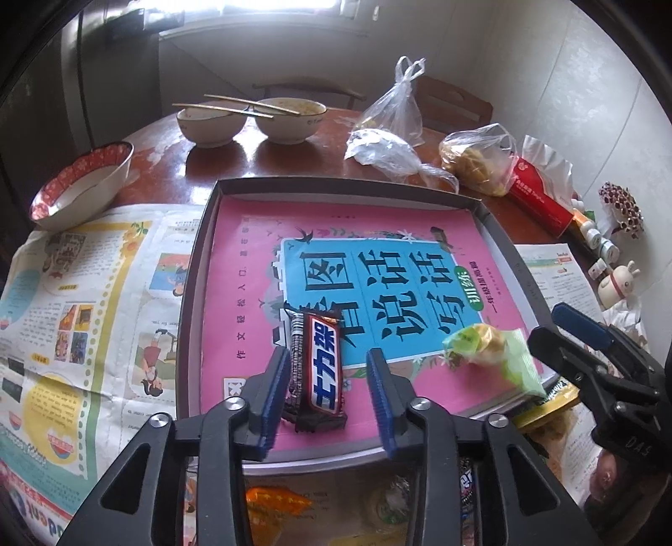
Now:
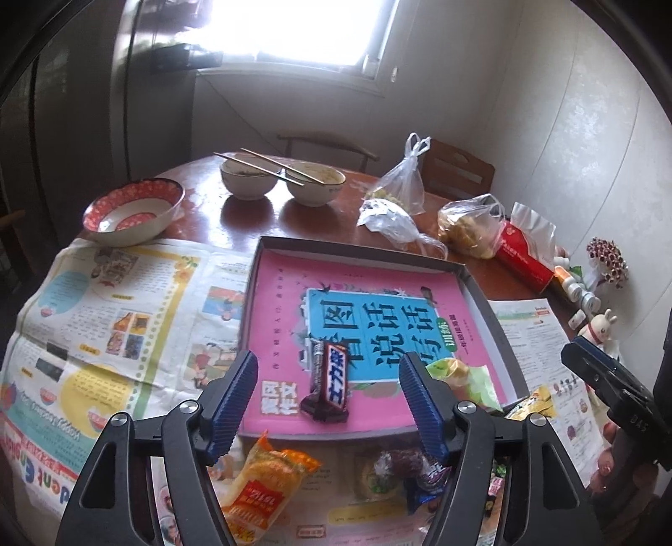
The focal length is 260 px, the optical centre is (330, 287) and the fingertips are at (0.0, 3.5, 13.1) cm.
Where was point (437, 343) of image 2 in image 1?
[458, 301]
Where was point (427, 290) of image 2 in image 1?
[439, 230]
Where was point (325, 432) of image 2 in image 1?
[314, 453]
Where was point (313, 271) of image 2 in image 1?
[290, 215]
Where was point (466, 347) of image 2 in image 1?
[493, 304]
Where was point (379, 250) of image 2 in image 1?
[375, 182]
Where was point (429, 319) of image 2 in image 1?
[445, 268]
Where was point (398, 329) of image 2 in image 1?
[408, 284]
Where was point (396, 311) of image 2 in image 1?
[403, 259]
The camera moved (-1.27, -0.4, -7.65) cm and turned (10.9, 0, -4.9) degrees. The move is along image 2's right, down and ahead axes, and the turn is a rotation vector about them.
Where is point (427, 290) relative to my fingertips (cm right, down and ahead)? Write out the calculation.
In image 1: (439, 230)
Lens distortion: too large to triangulate
Depth ≈ 34.4 cm
Right of the camera ≈ 13.5 cm
Down from the camera ≈ 0.3 cm
From the fingertips = (right, down, depth) - fingertips = (13.5, 0.3, 34.4) - (0.0, 3.5, 13.1) = (13.5, -3.2, 21.3) cm
Between the fingers? no
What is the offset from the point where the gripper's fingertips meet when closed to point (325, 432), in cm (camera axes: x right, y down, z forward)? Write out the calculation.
In image 1: (314, 453)
Lens distortion: large, but it mostly cancels out here
Without the rotation = (314, 453) rotated by (-10.9, 0, 4.9) degrees = (293, 531)
Shift in y = 531 - 432 = 99 px
Pixels from centre = 531 - 287 = 244 px
Depth = (focal length * move down - pixels from centre * move ahead) / shift = (260 * (-0.4) - 244 * (-7.65)) / 99 = (-104 - (-1866.6)) / 99 = 1762.6 / 99 = 17.8 cm
Right of the camera ≈ -0.4 cm
Down from the camera ≈ 11.1 cm
From the fingertips = (right, down, depth) - fingertips = (-0.4, 11.1, 17.8) - (0.0, 3.5, 13.1) = (-0.4, 7.6, 4.7) cm
Between the fingers? no
